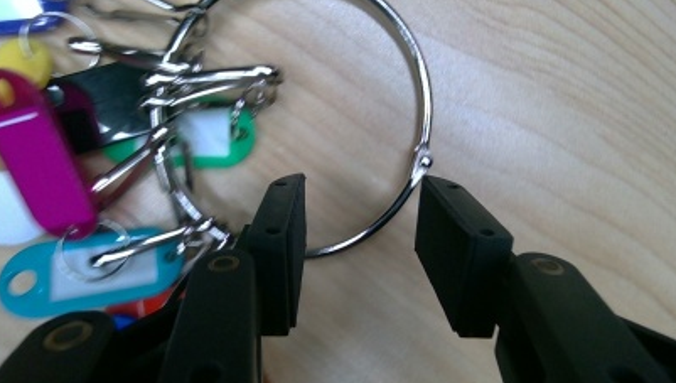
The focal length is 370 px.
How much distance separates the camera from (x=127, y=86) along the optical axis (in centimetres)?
10.3

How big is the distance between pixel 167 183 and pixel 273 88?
0.042 meters

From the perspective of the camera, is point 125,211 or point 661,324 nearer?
point 125,211

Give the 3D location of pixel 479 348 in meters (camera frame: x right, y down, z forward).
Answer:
(0.053, 0.059, 0.138)

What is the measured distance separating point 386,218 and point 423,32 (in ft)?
0.205

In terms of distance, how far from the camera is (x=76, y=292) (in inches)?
3.99

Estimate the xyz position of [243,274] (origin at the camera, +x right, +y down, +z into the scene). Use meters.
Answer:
(-0.017, 0.015, 0.065)

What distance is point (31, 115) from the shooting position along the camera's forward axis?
0.091 m

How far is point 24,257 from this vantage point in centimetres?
10.2

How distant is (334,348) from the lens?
0.130 metres

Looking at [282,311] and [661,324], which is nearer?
[282,311]

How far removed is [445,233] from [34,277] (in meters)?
0.115

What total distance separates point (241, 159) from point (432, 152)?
0.064 metres

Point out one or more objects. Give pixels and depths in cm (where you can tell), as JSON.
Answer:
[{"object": "shiny silver ring", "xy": [397, 142]}, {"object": "key tags", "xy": [32, 159], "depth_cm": 9.5}]

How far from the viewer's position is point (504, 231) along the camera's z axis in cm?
7.4

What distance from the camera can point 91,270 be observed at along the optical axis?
104 mm

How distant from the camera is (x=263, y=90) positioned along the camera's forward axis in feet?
0.357

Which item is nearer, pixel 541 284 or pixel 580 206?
pixel 541 284
